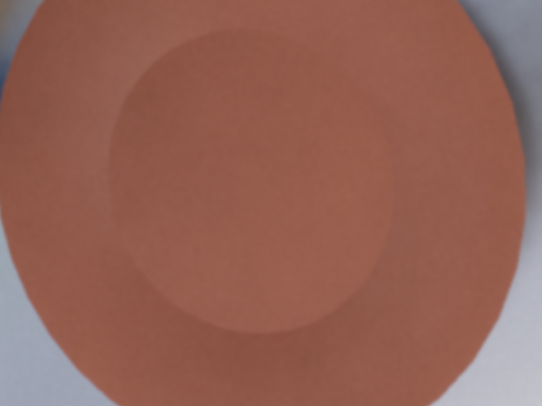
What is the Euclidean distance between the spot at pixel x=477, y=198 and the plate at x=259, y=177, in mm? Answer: roughly 65 mm
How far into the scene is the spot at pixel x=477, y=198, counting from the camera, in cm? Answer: roughly 22.1 cm
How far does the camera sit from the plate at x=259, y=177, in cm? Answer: roughly 25.1 cm
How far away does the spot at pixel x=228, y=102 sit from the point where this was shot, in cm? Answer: roughly 25.0 cm
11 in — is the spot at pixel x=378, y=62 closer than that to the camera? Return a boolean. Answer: true
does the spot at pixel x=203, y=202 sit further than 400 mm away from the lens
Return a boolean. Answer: false
